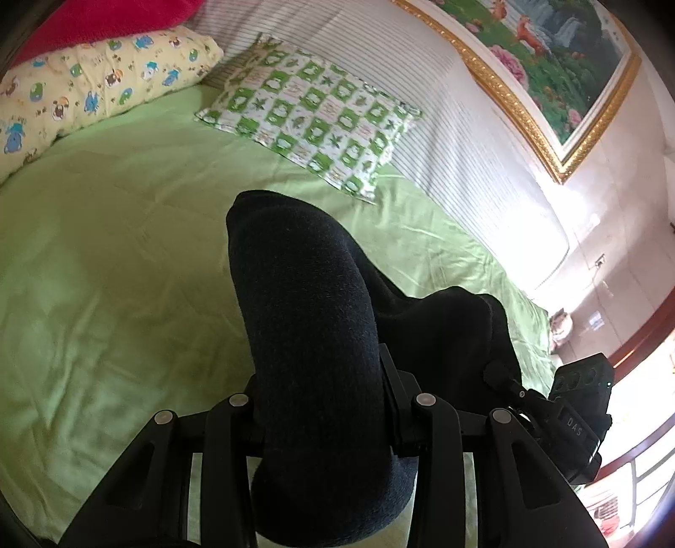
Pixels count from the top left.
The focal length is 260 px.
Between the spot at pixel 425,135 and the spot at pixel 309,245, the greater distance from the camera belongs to the spot at pixel 425,135.
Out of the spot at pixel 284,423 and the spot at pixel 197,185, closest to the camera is the spot at pixel 284,423.
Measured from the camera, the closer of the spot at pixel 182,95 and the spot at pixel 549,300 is the spot at pixel 182,95.
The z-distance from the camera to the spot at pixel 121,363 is 13cm.
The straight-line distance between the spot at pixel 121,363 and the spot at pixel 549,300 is 129cm.
